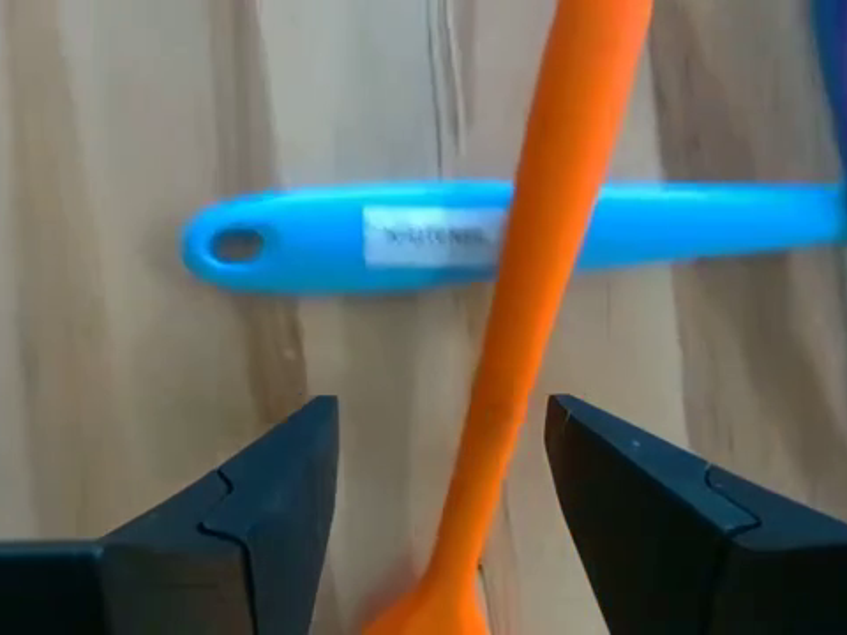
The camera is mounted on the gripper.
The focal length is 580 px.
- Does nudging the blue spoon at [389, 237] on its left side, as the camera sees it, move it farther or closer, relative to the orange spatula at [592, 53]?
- closer
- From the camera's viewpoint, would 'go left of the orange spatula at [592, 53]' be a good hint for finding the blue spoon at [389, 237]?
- yes
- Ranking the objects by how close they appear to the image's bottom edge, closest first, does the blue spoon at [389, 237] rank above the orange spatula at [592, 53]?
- yes
